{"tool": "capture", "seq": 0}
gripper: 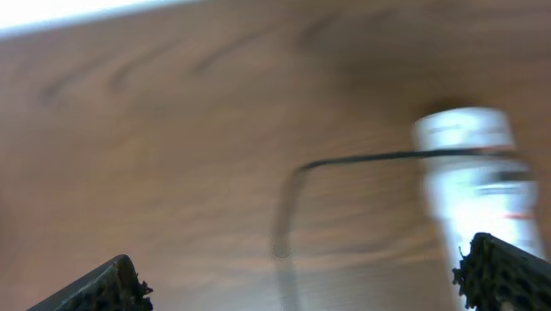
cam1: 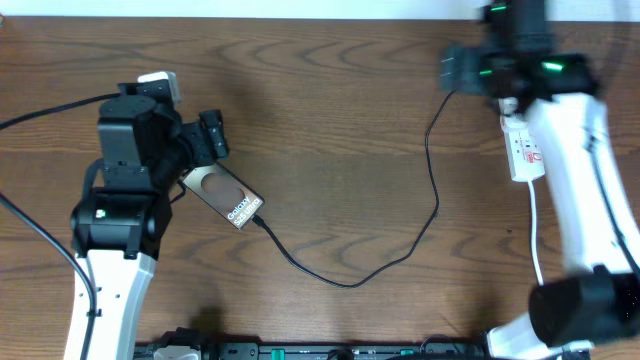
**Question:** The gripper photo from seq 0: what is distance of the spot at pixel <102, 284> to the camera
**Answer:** 3.1 inches

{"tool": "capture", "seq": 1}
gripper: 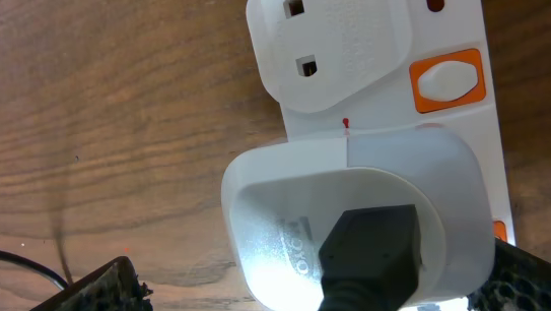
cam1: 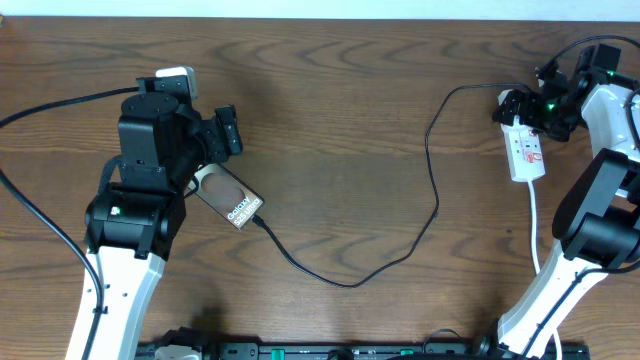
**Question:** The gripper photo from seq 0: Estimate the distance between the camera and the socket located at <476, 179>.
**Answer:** 11.1 inches

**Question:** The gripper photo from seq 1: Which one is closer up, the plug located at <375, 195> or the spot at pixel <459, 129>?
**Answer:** the plug located at <375, 195>

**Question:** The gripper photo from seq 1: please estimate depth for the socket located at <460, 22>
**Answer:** 3.6 inches

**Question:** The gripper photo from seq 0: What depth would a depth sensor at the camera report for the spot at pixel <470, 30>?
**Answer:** 14.5 inches

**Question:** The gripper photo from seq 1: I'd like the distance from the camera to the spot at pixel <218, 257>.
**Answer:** 6.6 inches

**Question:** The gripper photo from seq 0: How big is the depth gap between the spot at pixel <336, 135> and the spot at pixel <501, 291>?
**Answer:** 11.4 inches

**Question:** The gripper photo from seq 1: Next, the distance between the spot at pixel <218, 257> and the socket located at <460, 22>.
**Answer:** 5.6 inches

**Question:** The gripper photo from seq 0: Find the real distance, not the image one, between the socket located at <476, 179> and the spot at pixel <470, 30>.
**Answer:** 7.6 inches

